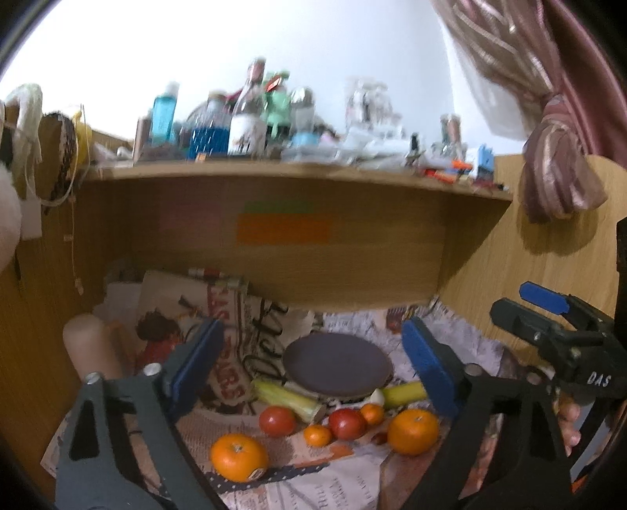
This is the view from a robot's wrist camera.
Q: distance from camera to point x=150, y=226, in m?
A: 0.43 metres from the camera.
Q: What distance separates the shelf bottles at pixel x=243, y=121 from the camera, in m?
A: 0.27 metres, roughly.
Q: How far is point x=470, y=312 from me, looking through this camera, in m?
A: Approximately 0.47 metres.
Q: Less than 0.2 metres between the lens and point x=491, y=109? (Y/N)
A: N
